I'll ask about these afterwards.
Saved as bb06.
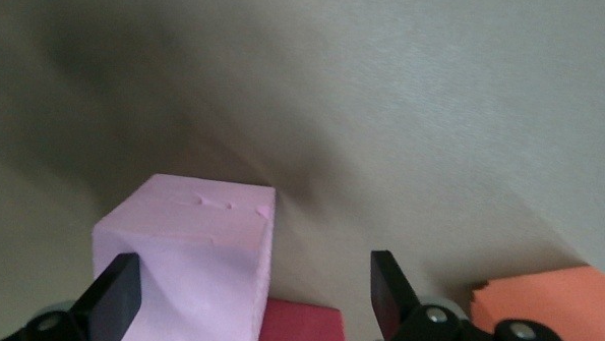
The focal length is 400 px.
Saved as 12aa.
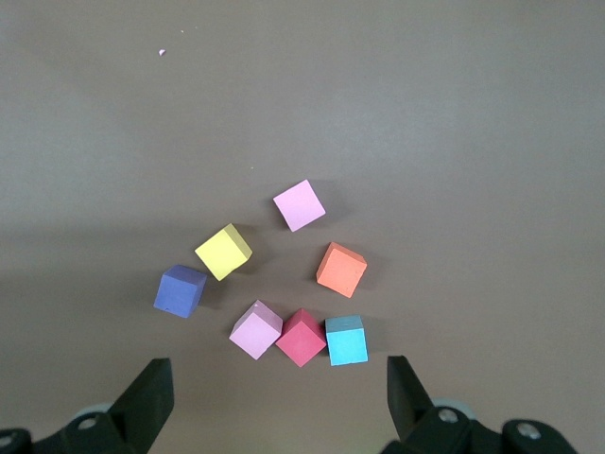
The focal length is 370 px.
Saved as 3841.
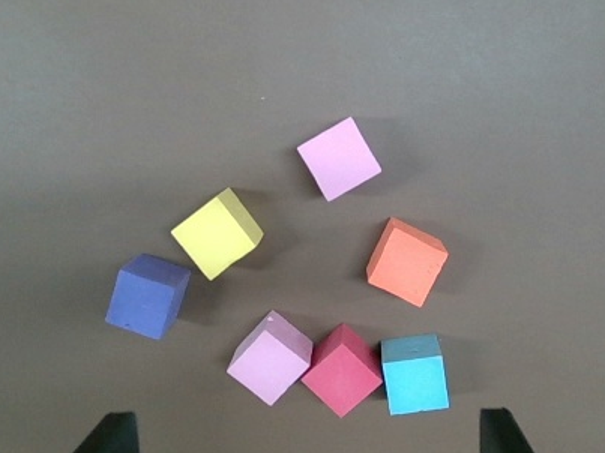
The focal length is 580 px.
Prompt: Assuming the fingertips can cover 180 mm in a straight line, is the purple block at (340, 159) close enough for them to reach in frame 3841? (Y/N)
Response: N.

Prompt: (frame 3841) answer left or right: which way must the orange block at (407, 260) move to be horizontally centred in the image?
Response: Left.

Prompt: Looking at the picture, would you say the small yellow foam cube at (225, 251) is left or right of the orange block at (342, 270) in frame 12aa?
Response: Left.

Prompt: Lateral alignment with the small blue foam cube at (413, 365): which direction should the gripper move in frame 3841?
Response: Right.

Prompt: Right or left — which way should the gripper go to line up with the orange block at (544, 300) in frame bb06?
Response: Right.

